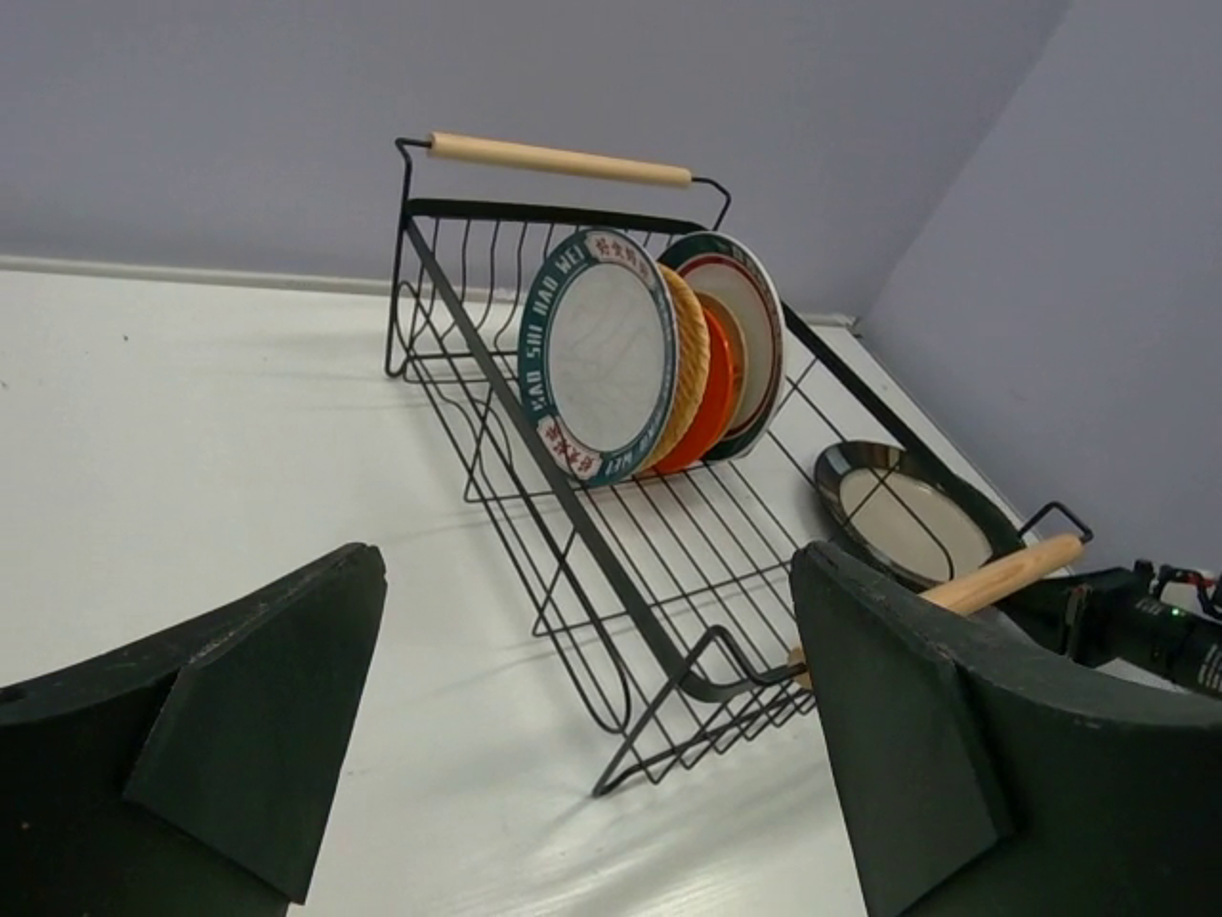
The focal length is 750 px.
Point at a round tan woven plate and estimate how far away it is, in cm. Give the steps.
Location: (694, 333)
Edges: (674, 446), (686, 284)
Apparent size = √((686 - 674)² + (446 - 284)²) = 162 px
Actual size ≈ 12.3 cm
Distance from the camera = focal length × actual size / apparent size = 750 × 12.3 / 162 = 56.9 cm
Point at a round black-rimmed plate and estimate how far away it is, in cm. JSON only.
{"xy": [927, 530], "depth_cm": 71.8}
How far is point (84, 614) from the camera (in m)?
0.41
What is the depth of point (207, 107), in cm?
58.0
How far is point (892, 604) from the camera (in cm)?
10.5
